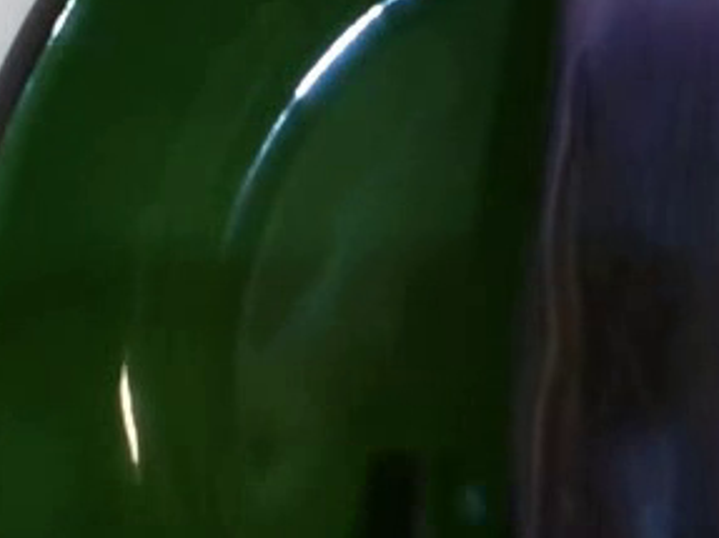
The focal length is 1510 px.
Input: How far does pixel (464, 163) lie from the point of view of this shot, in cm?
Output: It's 24.1 cm away.
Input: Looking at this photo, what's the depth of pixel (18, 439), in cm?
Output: The camera is 22.0 cm from pixel (18, 439).
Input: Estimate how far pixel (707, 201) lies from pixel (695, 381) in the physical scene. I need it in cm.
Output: Around 2.4 cm, point to point.
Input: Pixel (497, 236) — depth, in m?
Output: I'd estimate 0.239 m.
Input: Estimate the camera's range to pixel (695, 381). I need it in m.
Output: About 0.193 m.
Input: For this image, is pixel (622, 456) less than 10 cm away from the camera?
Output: No.
